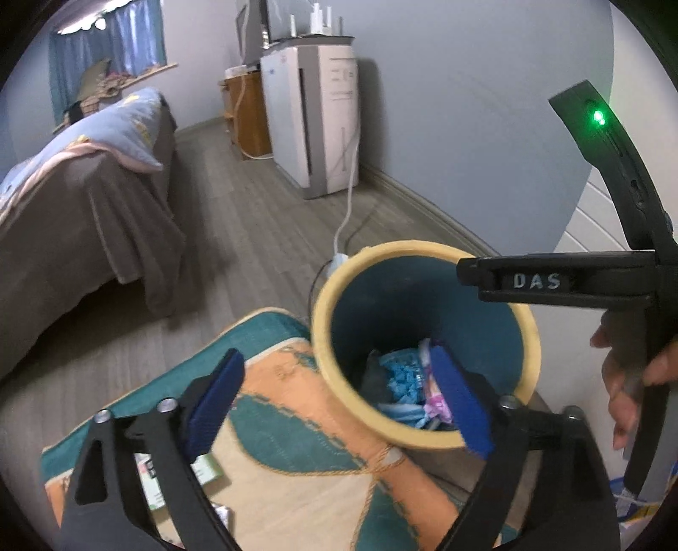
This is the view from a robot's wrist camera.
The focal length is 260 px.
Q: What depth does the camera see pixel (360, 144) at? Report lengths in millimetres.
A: 942 millimetres
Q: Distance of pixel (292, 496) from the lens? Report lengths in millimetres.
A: 166 millimetres
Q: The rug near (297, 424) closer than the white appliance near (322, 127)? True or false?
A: True
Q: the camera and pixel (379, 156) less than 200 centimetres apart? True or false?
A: True
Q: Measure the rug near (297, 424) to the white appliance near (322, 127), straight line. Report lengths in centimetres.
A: 83.7 centimetres
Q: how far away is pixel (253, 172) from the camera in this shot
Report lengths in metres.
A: 1.155 metres
